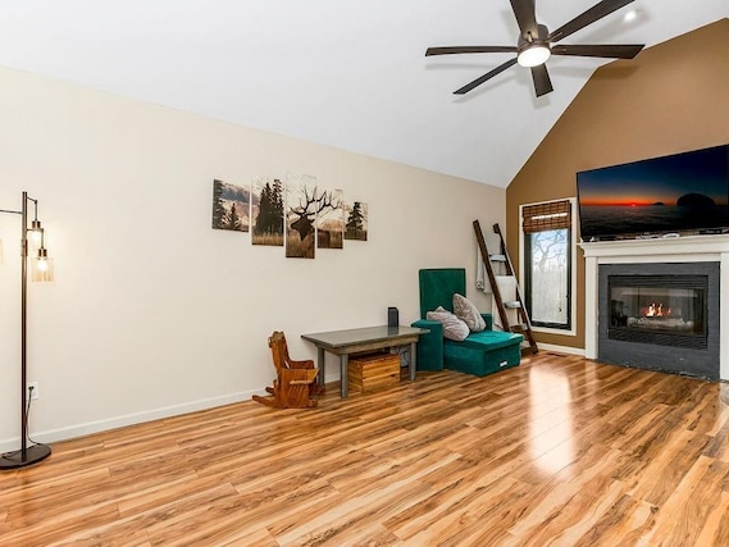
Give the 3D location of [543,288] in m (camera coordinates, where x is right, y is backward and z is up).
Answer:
(2.82, -5.94, -0.24)

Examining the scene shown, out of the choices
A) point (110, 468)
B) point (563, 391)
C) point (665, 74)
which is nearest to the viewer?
point (110, 468)

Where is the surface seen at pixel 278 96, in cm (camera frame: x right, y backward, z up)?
(-79, -359, 164)

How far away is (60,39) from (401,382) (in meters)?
4.06

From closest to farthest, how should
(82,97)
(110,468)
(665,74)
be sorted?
1. (110,468)
2. (82,97)
3. (665,74)

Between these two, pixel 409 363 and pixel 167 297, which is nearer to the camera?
pixel 167 297

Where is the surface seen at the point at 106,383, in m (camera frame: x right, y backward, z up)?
(-2.00, -3.05, -0.86)

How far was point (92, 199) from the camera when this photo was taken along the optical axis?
9.82 feet

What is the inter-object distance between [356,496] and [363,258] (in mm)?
2827

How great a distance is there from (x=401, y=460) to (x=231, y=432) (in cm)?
136

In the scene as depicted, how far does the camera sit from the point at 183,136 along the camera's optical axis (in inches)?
133

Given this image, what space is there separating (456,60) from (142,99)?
2979 millimetres

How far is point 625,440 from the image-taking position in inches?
107

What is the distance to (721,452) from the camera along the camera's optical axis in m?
2.48

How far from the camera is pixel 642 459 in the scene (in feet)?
7.99

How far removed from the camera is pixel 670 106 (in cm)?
460

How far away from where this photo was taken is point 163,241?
10.8 feet

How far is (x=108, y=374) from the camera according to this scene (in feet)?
10.0

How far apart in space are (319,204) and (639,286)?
13.8 ft

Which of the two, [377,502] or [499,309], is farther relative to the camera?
[499,309]

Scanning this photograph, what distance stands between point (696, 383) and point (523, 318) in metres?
2.18

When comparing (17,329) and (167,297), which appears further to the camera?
(167,297)

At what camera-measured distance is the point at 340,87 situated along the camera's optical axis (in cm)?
375
